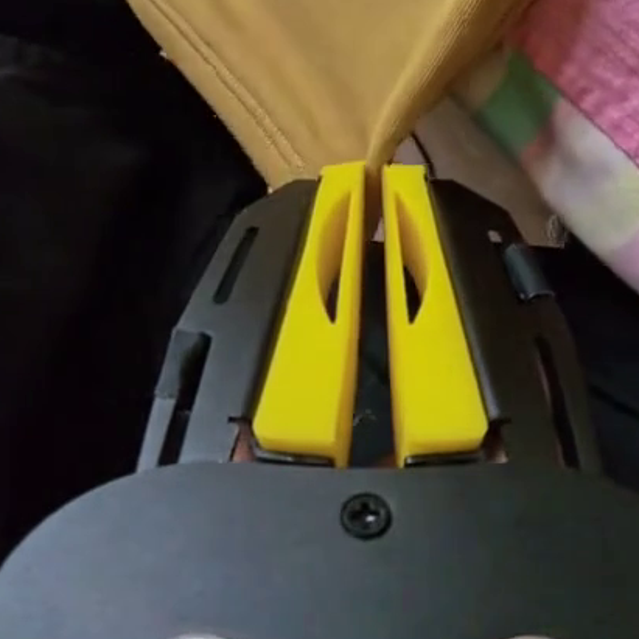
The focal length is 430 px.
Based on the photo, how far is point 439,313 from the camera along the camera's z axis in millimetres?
80

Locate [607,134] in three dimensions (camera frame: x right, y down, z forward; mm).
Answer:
(117, -68, 140)

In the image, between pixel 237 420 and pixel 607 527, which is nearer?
pixel 607 527

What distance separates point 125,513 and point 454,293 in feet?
0.220

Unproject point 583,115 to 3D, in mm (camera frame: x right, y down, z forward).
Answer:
(109, -78, 143)

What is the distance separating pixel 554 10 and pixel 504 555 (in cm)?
18.3

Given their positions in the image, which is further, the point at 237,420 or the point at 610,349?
the point at 610,349

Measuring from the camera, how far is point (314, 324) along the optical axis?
0.266 ft

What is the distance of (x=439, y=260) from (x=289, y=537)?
0.195ft

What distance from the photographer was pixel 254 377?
0.247 ft

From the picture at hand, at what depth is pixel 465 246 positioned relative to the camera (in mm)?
89

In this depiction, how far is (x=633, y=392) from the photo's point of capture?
173 mm

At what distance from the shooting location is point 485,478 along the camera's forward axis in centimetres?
5.5

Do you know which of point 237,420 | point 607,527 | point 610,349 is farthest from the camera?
point 610,349

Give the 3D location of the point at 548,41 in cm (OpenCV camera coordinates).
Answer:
(9.5, -10.9, 13.6)

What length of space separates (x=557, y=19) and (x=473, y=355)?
0.151 m

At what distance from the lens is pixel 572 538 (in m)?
0.048

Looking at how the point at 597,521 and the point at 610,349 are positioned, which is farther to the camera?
the point at 610,349

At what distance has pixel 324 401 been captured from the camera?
0.072 m

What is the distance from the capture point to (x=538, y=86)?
15.1cm

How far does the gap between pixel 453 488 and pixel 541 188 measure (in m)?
0.170

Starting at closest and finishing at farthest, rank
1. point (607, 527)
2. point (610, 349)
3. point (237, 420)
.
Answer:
point (607, 527) < point (237, 420) < point (610, 349)

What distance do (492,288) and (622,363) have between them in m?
0.152
